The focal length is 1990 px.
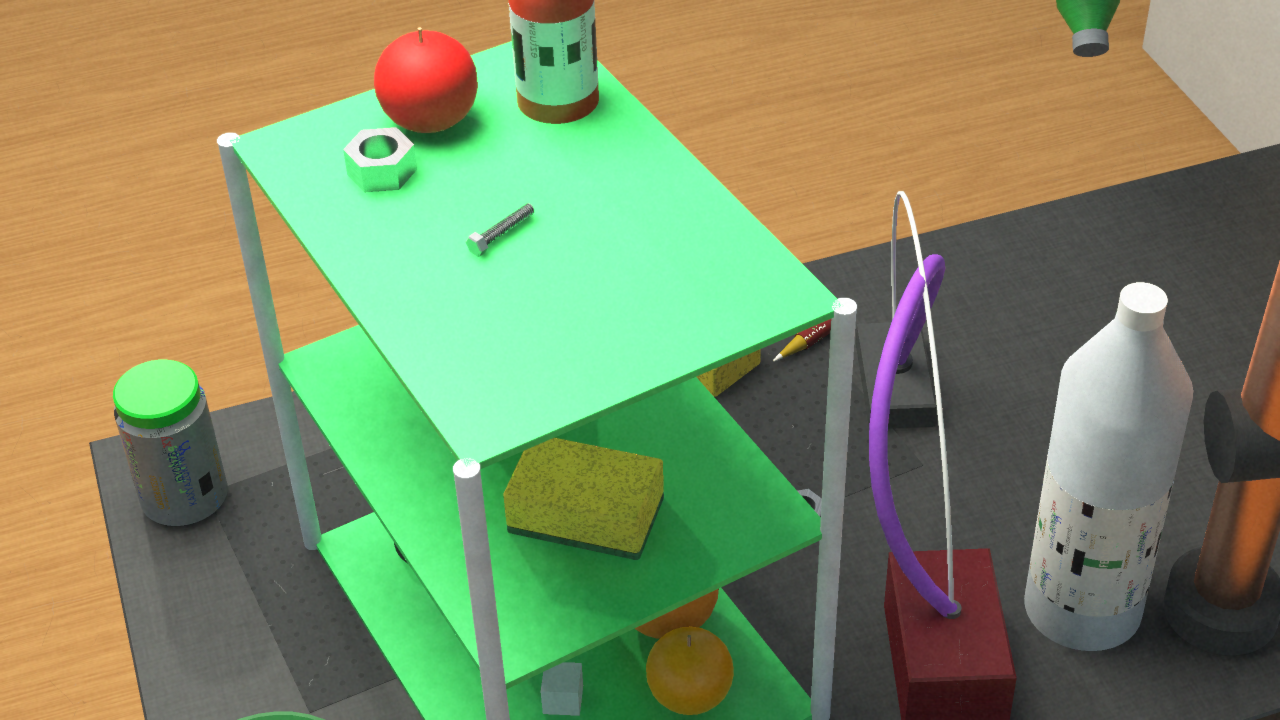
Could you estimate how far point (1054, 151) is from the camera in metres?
3.141

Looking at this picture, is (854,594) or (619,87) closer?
(619,87)

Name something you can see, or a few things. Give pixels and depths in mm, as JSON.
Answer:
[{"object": "jar", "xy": [169, 442], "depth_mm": 1517}, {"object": "nut", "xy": [380, 159], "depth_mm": 1244}]

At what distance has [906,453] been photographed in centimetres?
162.4

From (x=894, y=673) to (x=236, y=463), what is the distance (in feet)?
1.859

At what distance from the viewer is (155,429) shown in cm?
151.1

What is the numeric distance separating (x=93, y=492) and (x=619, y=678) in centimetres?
140.0

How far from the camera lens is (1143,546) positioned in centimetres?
140.2

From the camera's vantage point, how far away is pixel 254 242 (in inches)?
53.14

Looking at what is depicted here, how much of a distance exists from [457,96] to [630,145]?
4.52 inches

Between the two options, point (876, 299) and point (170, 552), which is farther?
point (876, 299)

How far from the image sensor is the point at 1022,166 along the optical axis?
10.221 ft

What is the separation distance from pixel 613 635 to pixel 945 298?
63.3cm

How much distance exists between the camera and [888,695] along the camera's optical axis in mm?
1449

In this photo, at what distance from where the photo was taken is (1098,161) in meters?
3.119

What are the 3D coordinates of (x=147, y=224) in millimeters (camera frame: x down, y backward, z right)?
(-209, -3069, -759)

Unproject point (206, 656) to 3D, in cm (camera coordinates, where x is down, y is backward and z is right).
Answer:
(22.2, -149.2, -32.5)

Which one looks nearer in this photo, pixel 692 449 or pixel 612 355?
pixel 612 355
